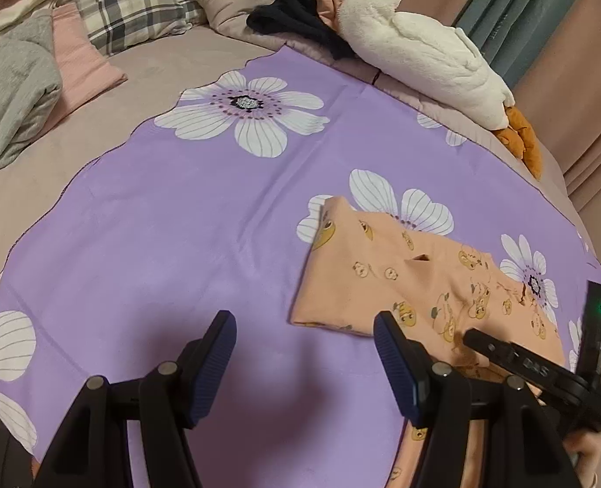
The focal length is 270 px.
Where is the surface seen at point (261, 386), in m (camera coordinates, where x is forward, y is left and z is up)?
(0.164, 0.028, -0.097)

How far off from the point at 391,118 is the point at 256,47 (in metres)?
0.357

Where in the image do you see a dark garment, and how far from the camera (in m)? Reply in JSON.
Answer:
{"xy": [302, 24], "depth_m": 0.438}

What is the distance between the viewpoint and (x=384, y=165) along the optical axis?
361 millimetres

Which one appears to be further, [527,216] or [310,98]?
[527,216]

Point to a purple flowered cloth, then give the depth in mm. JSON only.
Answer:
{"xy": [176, 242], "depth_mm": 202}

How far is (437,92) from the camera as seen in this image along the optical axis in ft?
1.471

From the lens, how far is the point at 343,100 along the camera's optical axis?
17.41 inches

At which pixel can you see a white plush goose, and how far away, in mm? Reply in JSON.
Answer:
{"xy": [420, 51], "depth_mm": 381}

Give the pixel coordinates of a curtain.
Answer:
(521, 11)

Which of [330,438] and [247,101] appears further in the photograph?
[247,101]

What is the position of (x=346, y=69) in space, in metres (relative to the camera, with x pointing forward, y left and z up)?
(0.499, -0.098, 0.391)

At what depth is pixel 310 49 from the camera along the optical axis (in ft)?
1.604

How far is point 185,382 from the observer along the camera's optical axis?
71 mm

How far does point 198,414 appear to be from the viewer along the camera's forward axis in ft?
0.218

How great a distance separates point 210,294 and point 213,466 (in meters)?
0.126

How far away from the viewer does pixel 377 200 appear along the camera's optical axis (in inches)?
12.23

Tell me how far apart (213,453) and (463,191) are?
509mm

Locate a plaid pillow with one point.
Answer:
(132, 2)

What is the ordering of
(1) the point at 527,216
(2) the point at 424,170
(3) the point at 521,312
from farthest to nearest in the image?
(1) the point at 527,216 > (2) the point at 424,170 > (3) the point at 521,312

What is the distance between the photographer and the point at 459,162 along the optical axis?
0.471 metres

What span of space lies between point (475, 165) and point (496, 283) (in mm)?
300

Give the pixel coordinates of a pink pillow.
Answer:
(80, 59)
